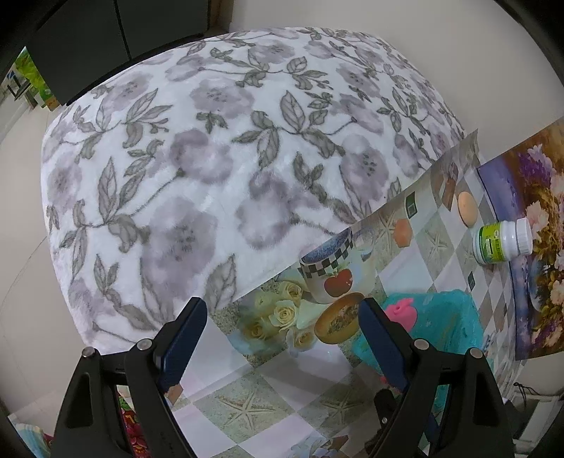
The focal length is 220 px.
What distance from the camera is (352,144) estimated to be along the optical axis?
20.3cm

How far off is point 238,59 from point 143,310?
294 mm

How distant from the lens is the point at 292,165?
0.183 meters

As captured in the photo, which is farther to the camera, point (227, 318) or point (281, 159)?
point (281, 159)

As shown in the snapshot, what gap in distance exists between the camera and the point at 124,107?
15.7 cm

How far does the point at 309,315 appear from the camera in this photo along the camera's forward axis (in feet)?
0.532

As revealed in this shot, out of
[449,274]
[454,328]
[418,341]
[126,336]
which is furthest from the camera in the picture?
[449,274]

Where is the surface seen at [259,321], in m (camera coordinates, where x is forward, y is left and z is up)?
(0.151, 0.016, -0.058)

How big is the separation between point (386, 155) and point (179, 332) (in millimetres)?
250

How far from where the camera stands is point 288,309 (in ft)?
0.515

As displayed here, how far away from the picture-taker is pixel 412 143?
0.754 ft

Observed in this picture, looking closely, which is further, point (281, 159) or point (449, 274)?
point (449, 274)

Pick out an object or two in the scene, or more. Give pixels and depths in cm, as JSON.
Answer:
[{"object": "floral blanket", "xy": [218, 151], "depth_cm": 17.1}]

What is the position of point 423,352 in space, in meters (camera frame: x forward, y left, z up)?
(0.061, -0.054, -0.042)

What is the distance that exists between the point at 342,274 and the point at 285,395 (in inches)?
4.54

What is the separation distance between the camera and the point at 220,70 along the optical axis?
0.614ft

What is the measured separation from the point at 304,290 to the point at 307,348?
0.050 m

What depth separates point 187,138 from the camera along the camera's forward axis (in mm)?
167
